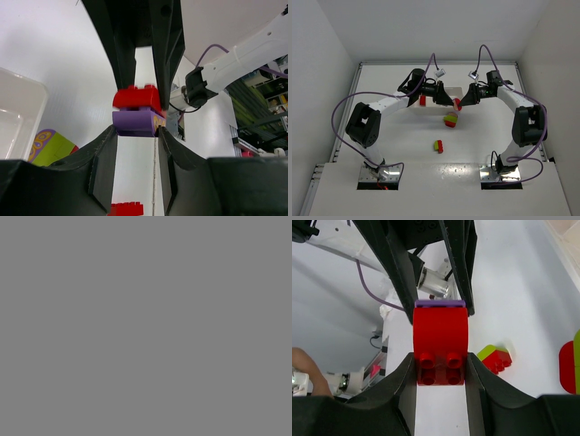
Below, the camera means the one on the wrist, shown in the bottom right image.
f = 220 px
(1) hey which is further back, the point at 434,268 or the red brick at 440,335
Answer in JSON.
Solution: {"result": "point at 434,268"}
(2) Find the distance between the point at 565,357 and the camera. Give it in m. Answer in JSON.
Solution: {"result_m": 0.256}
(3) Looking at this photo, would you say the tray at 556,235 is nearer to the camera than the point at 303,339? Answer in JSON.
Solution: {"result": true}
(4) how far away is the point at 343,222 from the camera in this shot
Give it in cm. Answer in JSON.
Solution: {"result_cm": 45.5}
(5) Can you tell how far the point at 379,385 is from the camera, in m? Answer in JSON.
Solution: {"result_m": 0.092}
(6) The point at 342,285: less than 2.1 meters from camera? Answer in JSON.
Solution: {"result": true}
